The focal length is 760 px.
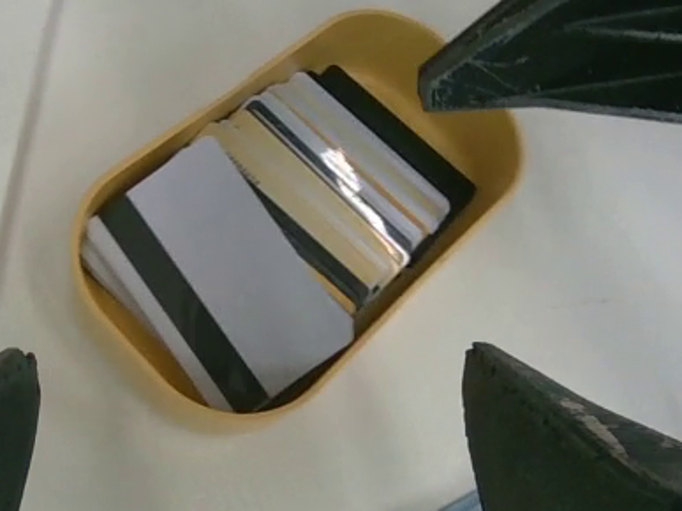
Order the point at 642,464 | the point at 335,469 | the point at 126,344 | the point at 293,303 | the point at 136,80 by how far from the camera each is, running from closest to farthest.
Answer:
1. the point at 642,464
2. the point at 126,344
3. the point at 293,303
4. the point at 335,469
5. the point at 136,80

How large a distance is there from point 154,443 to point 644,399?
8.41 inches

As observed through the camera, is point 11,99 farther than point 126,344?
Yes

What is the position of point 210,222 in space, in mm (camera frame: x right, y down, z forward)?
(-45, -11, 259)

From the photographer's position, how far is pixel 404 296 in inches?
11.50

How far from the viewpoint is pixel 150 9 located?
336mm

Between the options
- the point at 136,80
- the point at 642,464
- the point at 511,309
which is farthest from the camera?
the point at 511,309

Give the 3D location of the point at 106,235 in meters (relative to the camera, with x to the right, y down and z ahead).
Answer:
(-0.081, -0.007, 0.255)

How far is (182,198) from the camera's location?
0.258m

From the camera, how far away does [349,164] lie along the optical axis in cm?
30.3

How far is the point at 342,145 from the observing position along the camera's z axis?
0.307 m

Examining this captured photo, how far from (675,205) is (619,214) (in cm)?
3.6

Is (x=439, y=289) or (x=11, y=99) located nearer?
(x=11, y=99)

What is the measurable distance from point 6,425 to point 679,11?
0.159 meters

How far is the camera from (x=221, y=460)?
270 mm

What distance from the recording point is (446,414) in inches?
12.15

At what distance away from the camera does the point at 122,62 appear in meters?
0.320

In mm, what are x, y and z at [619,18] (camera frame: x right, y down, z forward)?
(59, -51, 172)

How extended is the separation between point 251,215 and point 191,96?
9.2 cm

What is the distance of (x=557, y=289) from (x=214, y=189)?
0.172 meters

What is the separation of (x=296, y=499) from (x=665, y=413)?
17.4 centimetres

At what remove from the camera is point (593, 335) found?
0.349 metres

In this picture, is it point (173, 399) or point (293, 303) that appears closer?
point (173, 399)
